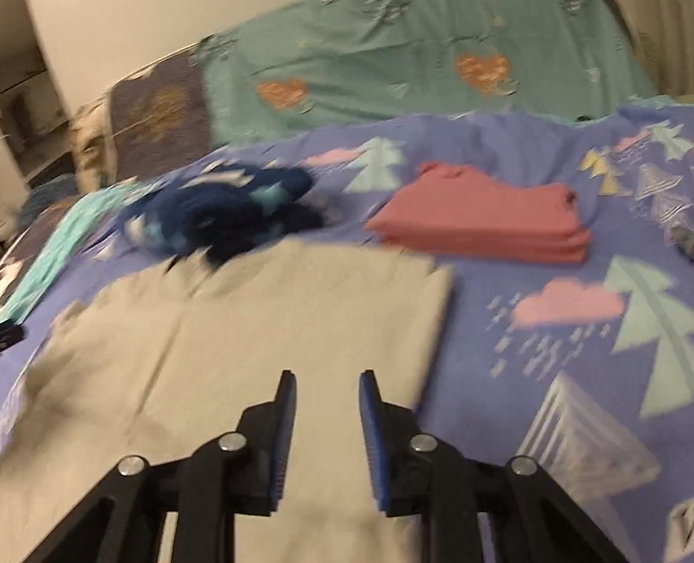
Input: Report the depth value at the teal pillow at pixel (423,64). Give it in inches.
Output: 30.0 in
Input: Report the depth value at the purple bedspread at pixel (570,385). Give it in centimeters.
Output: 15.9 cm
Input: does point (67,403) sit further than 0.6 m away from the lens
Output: no
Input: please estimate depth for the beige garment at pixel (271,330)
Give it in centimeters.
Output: 25.3 cm
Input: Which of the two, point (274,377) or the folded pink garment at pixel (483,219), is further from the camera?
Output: the folded pink garment at pixel (483,219)
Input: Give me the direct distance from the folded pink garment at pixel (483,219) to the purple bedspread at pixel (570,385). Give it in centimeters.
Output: 16.2 cm
